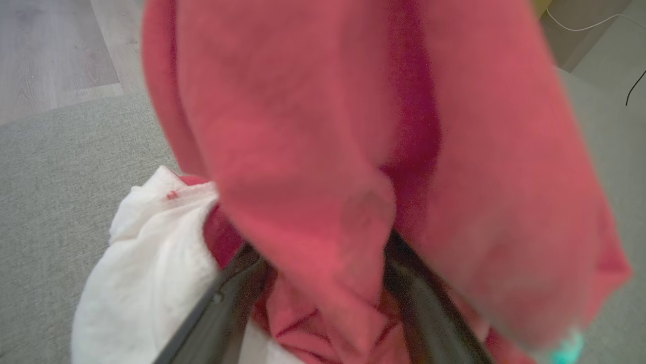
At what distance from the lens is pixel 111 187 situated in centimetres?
16.9

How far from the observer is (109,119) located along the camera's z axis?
21.8cm

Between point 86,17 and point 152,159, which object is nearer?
point 152,159

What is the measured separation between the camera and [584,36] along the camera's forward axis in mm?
751

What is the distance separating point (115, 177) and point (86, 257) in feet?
0.199

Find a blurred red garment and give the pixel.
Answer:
(312, 126)

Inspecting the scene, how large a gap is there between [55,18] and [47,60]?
0.438m

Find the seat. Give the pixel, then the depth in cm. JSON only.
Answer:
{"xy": [51, 167], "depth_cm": 17.8}

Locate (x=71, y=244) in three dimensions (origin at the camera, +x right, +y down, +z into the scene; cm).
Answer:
(-14.6, 3.6, 14.1)

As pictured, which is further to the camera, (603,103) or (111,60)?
(111,60)

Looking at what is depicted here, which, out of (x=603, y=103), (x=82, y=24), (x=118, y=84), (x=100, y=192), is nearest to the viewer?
(x=100, y=192)

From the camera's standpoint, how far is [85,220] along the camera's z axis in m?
0.152

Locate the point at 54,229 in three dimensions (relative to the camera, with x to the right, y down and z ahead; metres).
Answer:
(-0.162, 0.028, 0.146)

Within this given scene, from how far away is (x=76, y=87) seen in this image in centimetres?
79.4

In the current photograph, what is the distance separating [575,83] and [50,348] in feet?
2.425

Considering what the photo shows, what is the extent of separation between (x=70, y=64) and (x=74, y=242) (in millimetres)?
1150

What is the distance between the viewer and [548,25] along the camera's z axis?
78.6 cm

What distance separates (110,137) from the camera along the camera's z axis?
0.665 feet

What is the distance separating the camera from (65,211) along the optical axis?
0.507ft
